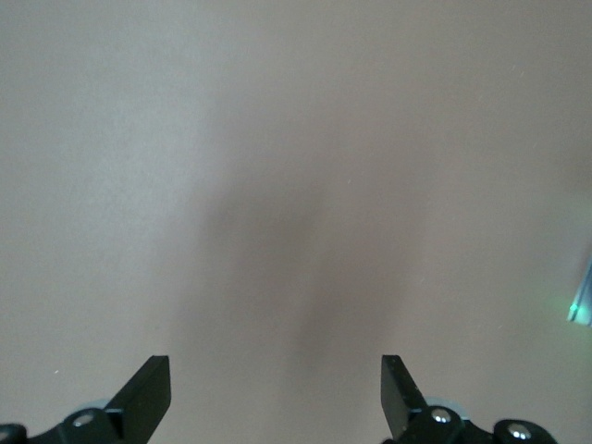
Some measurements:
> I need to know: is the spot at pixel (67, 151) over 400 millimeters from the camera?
no
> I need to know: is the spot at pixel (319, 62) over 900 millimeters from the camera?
no
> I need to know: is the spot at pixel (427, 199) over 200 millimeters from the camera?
yes
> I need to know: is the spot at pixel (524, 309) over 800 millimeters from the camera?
no
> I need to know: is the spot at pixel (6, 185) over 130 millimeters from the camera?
yes
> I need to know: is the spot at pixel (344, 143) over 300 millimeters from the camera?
yes
